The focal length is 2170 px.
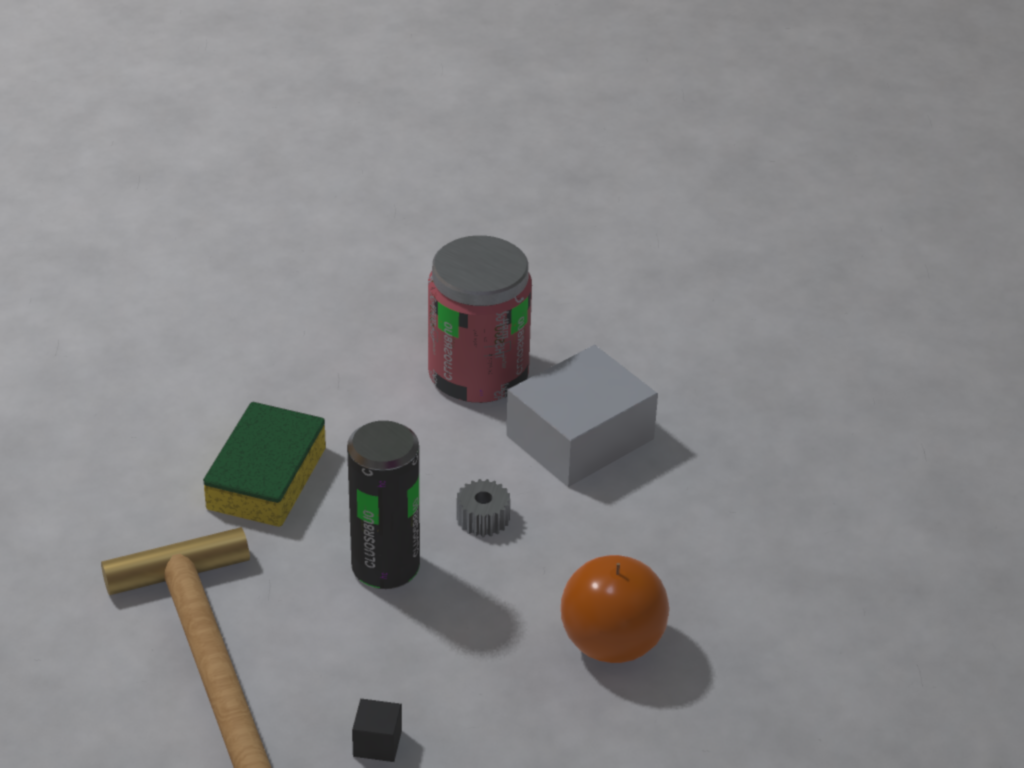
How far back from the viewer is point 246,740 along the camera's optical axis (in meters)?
1.518

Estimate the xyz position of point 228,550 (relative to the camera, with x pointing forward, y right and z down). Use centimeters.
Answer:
(166.4, -21.8, 12.8)

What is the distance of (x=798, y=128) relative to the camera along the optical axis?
2154 mm

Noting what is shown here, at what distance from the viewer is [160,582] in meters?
1.659

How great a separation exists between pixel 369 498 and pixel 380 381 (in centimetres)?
26.5

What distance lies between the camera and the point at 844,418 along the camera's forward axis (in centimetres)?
182.8

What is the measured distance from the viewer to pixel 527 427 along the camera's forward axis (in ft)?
5.798

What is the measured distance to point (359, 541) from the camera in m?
1.637

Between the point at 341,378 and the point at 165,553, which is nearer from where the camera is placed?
the point at 165,553

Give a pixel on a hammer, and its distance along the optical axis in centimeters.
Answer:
(199,626), 159.8 centimeters

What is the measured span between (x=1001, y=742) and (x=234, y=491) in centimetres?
61.3

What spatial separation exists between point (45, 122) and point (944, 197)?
878 mm

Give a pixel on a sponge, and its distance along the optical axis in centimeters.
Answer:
(265,464), 172.0 centimeters

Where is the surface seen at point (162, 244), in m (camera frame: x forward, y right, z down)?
(1.987, -0.320, -0.128)

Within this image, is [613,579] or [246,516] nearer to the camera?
[613,579]

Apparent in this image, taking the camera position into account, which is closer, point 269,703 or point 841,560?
point 269,703

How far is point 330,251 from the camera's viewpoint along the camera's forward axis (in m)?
1.985

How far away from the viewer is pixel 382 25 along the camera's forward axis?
228.1 cm

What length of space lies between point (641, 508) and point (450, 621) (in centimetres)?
19.6
